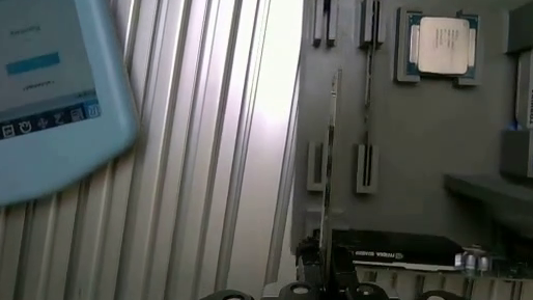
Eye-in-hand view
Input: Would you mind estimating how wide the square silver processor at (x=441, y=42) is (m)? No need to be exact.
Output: 0.05
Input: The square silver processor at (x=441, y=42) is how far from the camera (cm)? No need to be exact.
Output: 30
